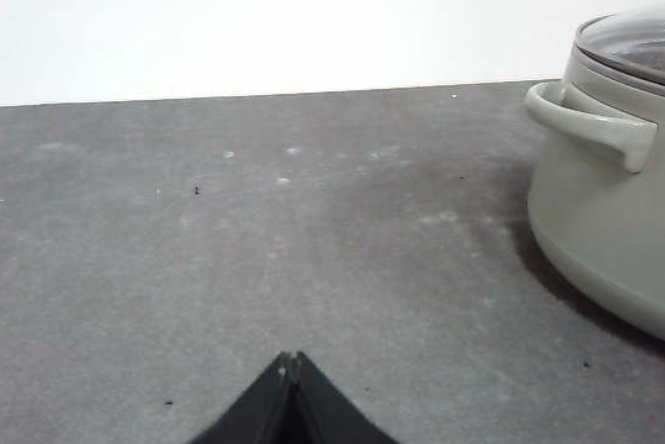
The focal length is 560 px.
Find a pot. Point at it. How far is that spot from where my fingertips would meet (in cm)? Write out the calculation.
Where the fingertips would meet: at (295, 393), depth ≈ 12.3 cm
Pot: at (604, 222), depth ≈ 29.5 cm
Ahead = object depth − fingertip depth = 29.5 − 12.3 = 17.2 cm
Right of the fingertips ≈ 16.3 cm
Down from the fingertips ≈ -4.8 cm
Distance = √(ahead² + right² + down²) = √(17.2² + 16.3² + (-4.8)²) = 24.2 cm
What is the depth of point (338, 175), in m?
0.51
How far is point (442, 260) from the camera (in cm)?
38.7
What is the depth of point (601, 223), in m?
0.30
